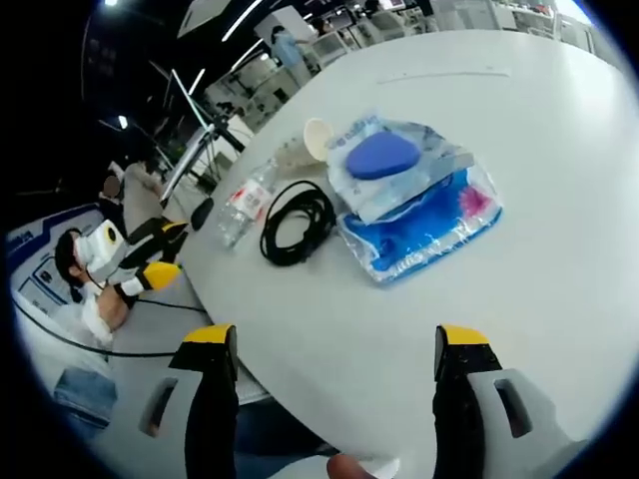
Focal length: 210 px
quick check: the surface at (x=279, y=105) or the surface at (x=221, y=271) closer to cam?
surface at (x=221, y=271)
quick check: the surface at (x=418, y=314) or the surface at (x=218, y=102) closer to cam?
surface at (x=418, y=314)
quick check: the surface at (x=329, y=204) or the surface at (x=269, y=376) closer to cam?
surface at (x=269, y=376)
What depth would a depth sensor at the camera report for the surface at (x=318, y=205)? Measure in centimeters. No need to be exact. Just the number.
26
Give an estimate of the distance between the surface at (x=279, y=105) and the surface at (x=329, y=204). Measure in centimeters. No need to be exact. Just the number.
480
